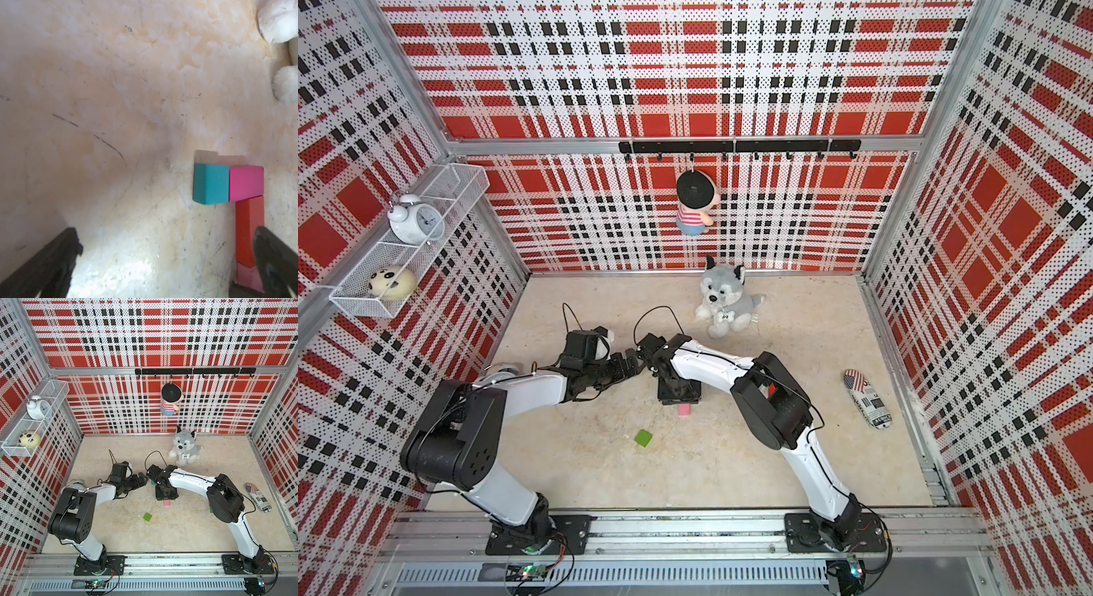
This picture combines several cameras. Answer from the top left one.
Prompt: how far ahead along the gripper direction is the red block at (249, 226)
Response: 2.3 inches

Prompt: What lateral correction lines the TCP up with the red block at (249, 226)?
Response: 3.3 inches to the right

